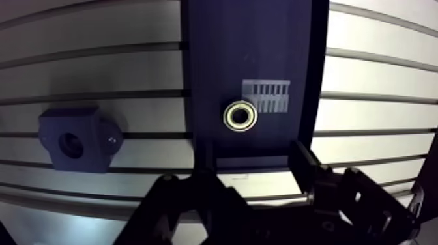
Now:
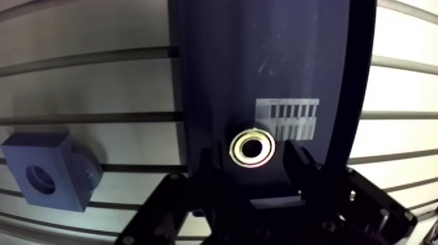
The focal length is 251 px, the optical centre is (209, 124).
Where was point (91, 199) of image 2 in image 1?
[111, 164]
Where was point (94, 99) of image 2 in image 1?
[122, 80]
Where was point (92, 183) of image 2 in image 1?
[114, 149]
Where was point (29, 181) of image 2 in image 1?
[59, 148]
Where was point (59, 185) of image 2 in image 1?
[87, 149]
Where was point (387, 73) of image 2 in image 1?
[347, 62]
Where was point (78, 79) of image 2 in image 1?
[110, 65]
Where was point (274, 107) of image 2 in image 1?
[255, 86]
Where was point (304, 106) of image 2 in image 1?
[278, 86]
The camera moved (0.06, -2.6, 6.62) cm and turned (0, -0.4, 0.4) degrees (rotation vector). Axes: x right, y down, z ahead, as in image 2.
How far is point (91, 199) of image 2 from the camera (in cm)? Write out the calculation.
In image 1: (111, 164)
Lens distortion: too large to triangulate
Depth ≈ 23.1 cm
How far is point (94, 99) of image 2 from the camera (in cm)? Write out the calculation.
In image 1: (122, 80)
Lens distortion: too large to triangulate
Depth ≈ 18.1 cm
